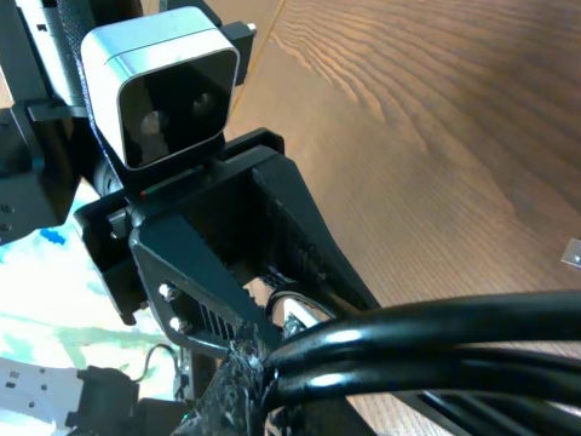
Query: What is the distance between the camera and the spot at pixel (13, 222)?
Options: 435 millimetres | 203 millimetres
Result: 203 millimetres
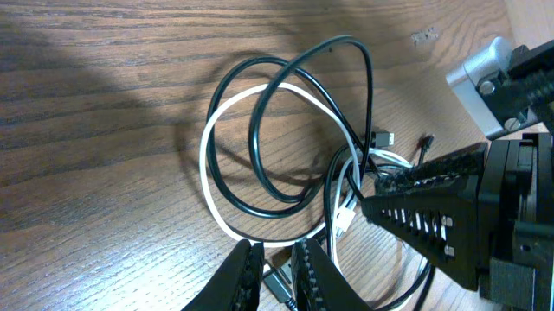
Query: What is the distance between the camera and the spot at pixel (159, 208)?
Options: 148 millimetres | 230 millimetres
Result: 148 millimetres
